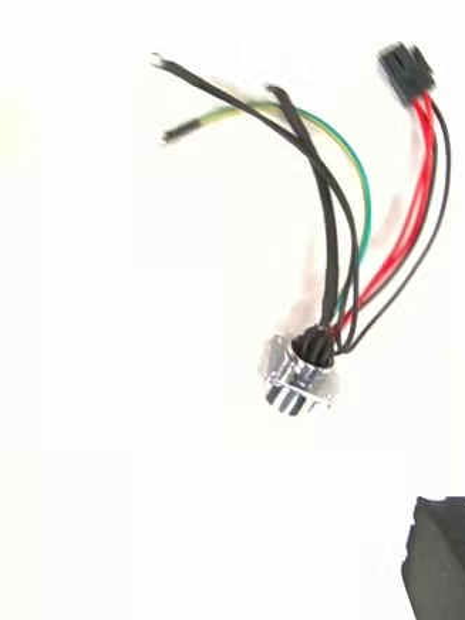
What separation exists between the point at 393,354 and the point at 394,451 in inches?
1.84

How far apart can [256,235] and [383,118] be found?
3.08 inches

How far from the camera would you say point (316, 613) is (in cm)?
29.4

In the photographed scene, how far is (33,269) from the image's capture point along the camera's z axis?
29.0cm

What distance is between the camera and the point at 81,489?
12.01 inches

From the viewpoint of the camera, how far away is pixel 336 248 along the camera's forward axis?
25.8 centimetres

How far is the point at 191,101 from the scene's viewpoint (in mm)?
263

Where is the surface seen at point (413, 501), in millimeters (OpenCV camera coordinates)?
(85, 90, 277)

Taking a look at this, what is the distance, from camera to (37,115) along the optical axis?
27.6cm

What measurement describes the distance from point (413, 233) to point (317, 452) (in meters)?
0.114

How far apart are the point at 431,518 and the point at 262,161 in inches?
7.71

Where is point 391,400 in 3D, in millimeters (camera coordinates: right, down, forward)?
(74, 42, 271)

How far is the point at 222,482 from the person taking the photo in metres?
0.291

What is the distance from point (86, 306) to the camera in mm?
288

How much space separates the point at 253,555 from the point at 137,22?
0.900ft

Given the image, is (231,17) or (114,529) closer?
(231,17)

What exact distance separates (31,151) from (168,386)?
14.1cm

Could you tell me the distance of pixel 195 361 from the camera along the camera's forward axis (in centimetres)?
28.4

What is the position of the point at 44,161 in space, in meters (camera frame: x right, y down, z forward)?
(-0.097, -0.077, 0.279)
